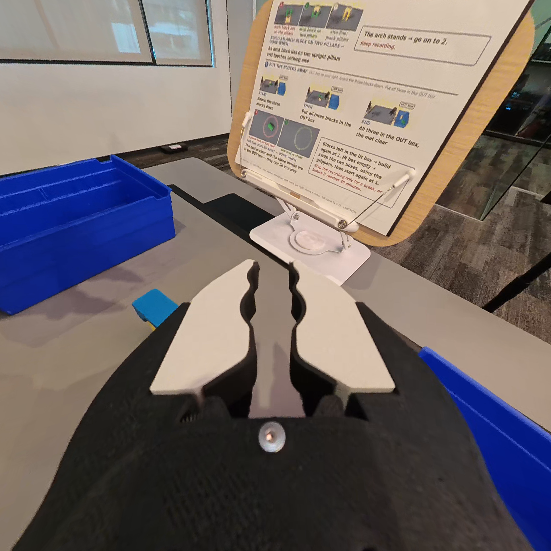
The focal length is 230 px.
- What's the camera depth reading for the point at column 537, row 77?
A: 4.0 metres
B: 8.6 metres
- A: 4.0 metres
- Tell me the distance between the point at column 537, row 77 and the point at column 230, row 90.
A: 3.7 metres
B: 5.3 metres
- B: 5.3 metres
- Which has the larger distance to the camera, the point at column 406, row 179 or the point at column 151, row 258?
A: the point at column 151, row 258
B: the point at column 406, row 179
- A: the point at column 151, row 258
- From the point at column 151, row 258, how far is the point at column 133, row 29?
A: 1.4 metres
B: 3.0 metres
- B: 3.0 metres
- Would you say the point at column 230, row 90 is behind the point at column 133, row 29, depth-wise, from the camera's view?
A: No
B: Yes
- B: Yes
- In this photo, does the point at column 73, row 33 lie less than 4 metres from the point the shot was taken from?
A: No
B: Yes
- B: Yes
